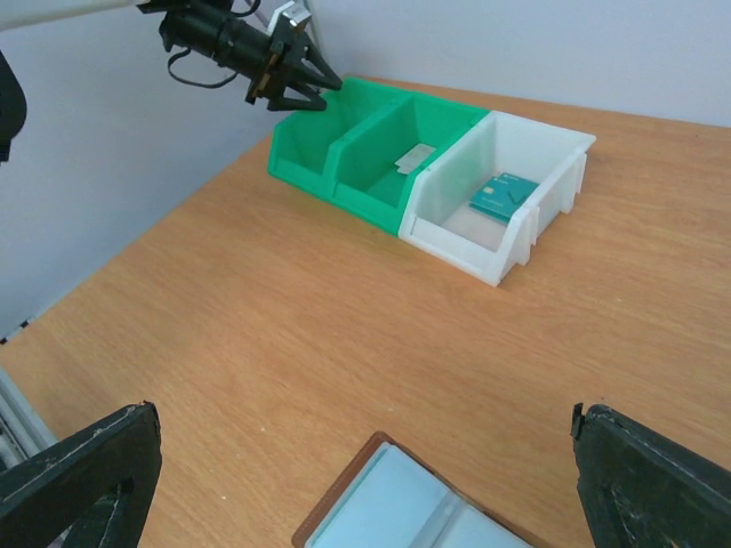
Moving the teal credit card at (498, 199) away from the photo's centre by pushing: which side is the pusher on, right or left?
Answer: left
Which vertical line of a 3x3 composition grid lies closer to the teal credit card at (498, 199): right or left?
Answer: right
